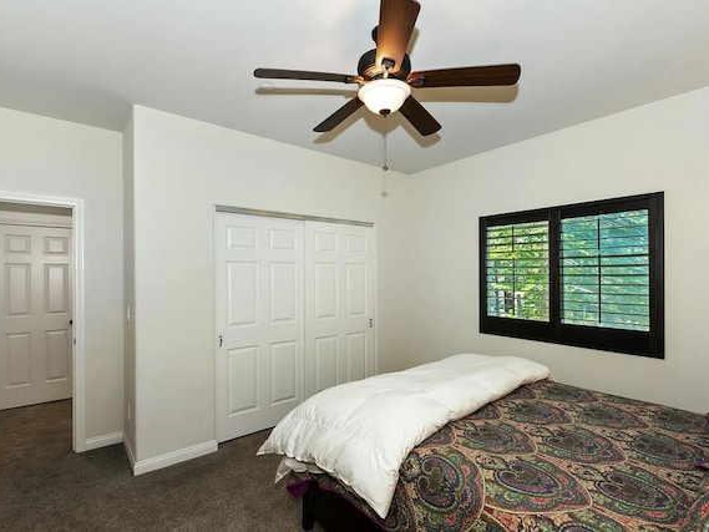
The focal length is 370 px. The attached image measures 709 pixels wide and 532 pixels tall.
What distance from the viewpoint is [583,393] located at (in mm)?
2284

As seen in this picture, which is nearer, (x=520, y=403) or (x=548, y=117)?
(x=520, y=403)

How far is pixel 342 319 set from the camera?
3.91 meters

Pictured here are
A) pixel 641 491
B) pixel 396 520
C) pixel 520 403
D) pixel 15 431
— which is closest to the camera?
pixel 641 491

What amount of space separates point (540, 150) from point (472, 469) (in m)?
2.81

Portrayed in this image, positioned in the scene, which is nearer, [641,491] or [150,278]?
[641,491]

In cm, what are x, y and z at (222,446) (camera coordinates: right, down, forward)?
(-108, 149, 309)

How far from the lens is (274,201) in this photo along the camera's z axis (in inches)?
134

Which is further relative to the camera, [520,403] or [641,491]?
[520,403]

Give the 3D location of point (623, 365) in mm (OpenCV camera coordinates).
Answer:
(2023, 749, 2718)

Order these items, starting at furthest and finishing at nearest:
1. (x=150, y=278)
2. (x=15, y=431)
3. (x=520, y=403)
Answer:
(x=15, y=431), (x=150, y=278), (x=520, y=403)

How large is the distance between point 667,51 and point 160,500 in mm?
3988

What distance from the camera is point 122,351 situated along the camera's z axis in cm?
322

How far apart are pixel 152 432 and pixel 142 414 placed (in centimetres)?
16

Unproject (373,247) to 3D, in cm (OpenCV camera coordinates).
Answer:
(22, -21, 417)

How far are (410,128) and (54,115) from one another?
2.77 meters

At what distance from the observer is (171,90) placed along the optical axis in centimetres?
250

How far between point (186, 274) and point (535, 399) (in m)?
2.61

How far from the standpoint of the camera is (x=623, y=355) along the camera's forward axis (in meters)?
2.72

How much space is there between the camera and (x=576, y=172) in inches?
117

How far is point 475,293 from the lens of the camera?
146 inches

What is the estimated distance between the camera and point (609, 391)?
2.80m

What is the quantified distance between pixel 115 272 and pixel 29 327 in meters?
1.93
